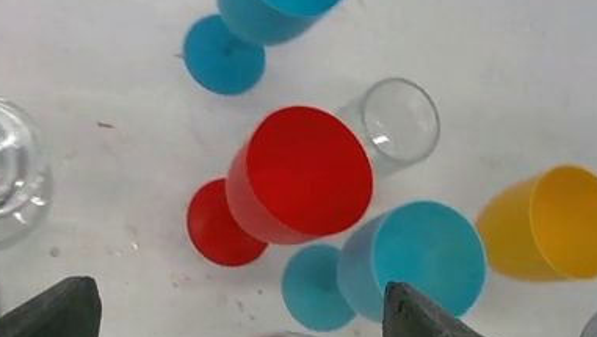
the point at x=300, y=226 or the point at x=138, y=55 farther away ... the point at x=138, y=55
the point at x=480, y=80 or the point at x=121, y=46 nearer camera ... the point at x=121, y=46
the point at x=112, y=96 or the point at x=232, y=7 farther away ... the point at x=112, y=96
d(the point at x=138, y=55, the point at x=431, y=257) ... 29.8 centimeters
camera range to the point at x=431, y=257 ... 44.0 centimeters
